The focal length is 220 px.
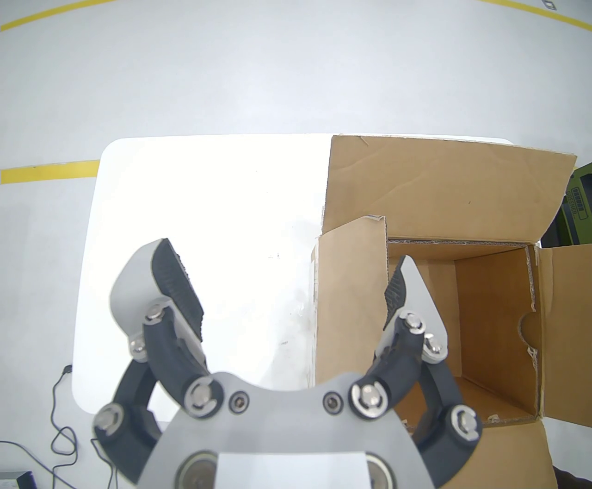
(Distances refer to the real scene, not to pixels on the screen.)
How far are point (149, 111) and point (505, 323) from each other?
1692 mm

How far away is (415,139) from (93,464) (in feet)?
5.26

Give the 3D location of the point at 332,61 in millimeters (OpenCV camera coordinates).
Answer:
(268, -1105, 1262)

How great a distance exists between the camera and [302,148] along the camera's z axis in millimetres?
489

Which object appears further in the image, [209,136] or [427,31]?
[427,31]

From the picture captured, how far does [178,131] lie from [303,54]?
34.38 inches

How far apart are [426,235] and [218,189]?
0.40 meters

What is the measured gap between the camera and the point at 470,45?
4.236ft

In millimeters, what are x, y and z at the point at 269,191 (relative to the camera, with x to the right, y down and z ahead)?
(-39, -119, 475)

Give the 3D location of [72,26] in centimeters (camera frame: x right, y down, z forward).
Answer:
(-157.8, -162.0, 136.1)

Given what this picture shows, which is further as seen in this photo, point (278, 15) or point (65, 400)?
point (278, 15)

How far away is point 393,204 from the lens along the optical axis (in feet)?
0.87

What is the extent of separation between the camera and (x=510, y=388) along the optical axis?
292 mm

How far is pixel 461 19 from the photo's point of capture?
4.380 ft

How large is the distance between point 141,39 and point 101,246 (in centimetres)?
168.9

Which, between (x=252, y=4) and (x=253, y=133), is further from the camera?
(x=252, y=4)

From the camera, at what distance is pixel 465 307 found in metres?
0.40

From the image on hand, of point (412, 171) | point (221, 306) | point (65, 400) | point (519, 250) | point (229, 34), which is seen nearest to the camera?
point (412, 171)

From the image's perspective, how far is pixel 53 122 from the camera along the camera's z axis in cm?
121.3

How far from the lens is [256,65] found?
4.125 ft

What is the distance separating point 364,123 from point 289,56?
2.059ft

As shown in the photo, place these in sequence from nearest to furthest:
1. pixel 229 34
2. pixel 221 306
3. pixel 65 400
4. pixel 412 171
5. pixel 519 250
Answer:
pixel 412 171, pixel 519 250, pixel 221 306, pixel 65 400, pixel 229 34

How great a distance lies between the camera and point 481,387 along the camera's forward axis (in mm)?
350
